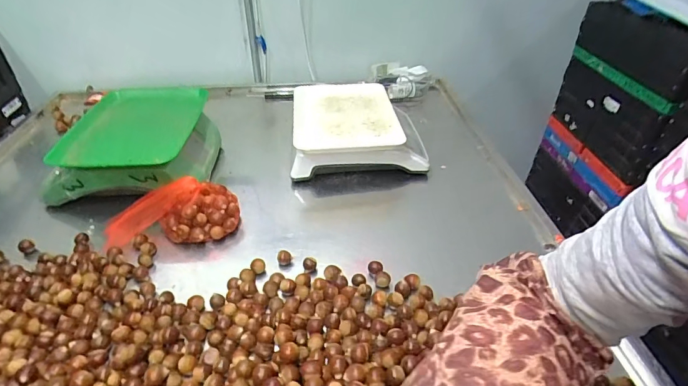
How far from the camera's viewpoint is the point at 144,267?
0.61 m

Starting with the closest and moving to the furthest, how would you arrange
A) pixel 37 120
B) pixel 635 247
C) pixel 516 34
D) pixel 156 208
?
pixel 635 247
pixel 156 208
pixel 37 120
pixel 516 34

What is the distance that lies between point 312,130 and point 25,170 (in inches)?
31.65

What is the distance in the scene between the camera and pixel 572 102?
1164 millimetres

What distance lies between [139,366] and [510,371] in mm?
416

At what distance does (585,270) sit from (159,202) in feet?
2.03

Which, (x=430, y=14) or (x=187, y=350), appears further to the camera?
(x=430, y=14)

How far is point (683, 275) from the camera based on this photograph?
253 mm

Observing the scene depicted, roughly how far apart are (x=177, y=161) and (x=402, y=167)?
1.380 feet

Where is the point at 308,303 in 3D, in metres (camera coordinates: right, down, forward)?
(-0.049, 0.151, 0.552)

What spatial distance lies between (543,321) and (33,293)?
0.65m

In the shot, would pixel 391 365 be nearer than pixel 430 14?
Yes

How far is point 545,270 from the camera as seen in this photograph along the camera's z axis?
37.2 centimetres

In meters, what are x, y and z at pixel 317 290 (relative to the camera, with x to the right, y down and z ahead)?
(-0.038, 0.139, 0.574)

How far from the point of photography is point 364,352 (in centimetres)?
47.3

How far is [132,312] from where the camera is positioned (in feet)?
1.78

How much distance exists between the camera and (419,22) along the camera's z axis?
92.7 centimetres

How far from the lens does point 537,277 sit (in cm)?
37.0

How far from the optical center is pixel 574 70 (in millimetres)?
1145

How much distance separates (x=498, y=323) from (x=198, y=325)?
14.80 inches

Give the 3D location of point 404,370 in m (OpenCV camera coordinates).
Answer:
(0.070, 0.203, 0.460)

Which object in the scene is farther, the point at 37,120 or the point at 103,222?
the point at 37,120

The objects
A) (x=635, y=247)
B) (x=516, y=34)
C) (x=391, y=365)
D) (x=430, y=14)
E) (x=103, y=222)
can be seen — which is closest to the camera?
(x=635, y=247)
